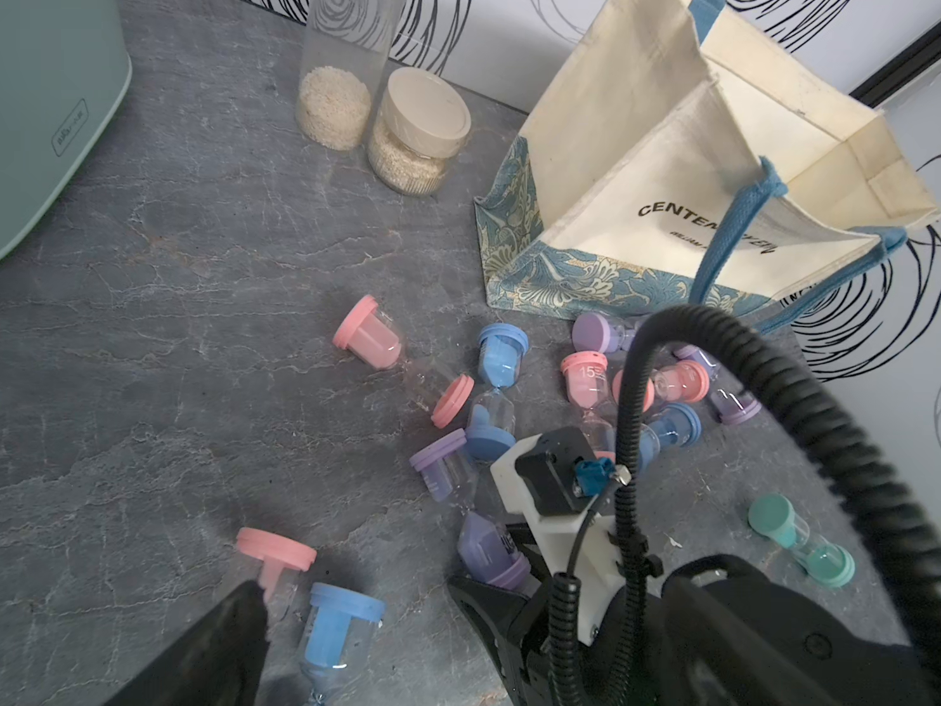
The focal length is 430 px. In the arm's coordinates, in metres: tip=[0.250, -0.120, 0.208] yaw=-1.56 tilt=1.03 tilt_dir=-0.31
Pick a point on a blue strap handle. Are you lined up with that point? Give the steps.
Blue strap handle: pixel (768, 188)
Spot straight below the gripper: (317, 590)
Gap right in the picture ≈ 0.204 m
Gap up in the picture ≈ 0.204 m
Picture right, in the arm's axes = (cos(yaw), sin(yaw)) = (cos(-1.56), sin(-1.56)) = (0.011, -1.000)
Picture up, in the arm's axes = (-sin(yaw), cos(yaw)) = (1.000, 0.011)
Move = gap right * picture right + gap up * picture up = 0.204 * (0.011, -1.000) + 0.204 * (1.000, 0.011) = (0.206, -0.202) m
New position = tip + move = (0.250, -0.120) + (0.206, -0.202) = (0.456, -0.322) m
Distance to move = sqrt(0.206^2 + (-0.202)^2) = 0.289 m
Lined up (within 0.02 m)? 0.289 >= 0.02, so no
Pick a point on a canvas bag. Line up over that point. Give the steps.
Canvas bag: pixel (688, 156)
Spot straight below the gripper: (317, 590)
Gap right in the picture ≈ 0.175 m
Gap up in the picture ≈ 0.239 m
Picture right, in the arm's axes = (cos(yaw), sin(yaw)) = (cos(-1.56), sin(-1.56)) = (0.011, -1.000)
Picture up, in the arm's axes = (-sin(yaw), cos(yaw)) = (1.000, 0.011)
Move = gap right * picture right + gap up * picture up = 0.175 * (0.011, -1.000) + 0.239 * (1.000, 0.011) = (0.241, -0.172) m
New position = tip + move = (0.250, -0.120) + (0.241, -0.172) = (0.491, -0.292) m
Distance to move = sqrt(0.241^2 + (-0.172)^2) = 0.296 m
Already lined up (within 0.02 m)? 0.296 >= 0.02, so no
